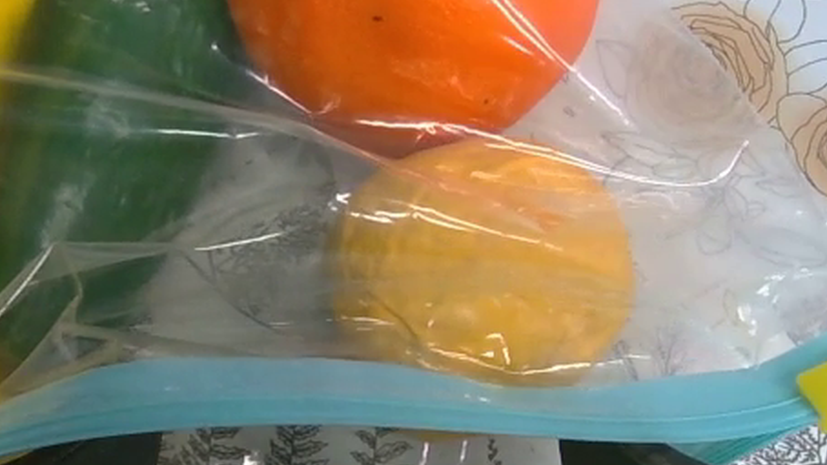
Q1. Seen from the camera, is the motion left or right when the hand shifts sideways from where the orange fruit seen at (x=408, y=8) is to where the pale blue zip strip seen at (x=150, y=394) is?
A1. left

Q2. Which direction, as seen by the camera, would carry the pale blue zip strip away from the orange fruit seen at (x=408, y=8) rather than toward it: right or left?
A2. left

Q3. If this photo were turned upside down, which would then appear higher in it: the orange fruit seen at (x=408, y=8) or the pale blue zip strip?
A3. the pale blue zip strip

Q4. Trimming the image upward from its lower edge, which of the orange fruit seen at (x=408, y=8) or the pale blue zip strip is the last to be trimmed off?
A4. the orange fruit

